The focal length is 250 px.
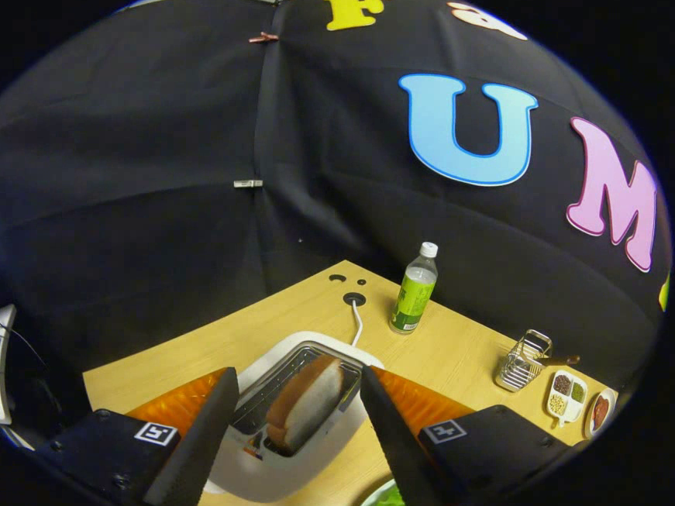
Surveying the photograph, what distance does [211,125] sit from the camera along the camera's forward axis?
2.037 feet

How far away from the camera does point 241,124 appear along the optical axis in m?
0.696

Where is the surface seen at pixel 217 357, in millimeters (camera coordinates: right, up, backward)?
(-202, -205, -365)

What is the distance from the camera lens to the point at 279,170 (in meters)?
0.794

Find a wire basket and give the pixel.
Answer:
[524, 361]

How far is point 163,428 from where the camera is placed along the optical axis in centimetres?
5.1

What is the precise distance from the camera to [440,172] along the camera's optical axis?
543 millimetres

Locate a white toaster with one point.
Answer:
(266, 478)

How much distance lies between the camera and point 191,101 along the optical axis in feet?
1.727

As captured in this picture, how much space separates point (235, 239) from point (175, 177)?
1.092ft

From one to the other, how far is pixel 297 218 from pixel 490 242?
1.959 feet

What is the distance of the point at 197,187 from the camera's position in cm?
66.7

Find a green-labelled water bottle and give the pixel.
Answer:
(415,290)

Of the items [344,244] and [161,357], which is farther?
[344,244]

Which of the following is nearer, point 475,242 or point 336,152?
point 475,242

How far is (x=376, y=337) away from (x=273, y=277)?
599 mm

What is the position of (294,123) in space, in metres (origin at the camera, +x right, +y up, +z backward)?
(-0.123, 0.493, -0.730)

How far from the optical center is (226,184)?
2.441 feet

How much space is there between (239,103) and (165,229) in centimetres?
52.7

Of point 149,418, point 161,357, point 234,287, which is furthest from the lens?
point 234,287
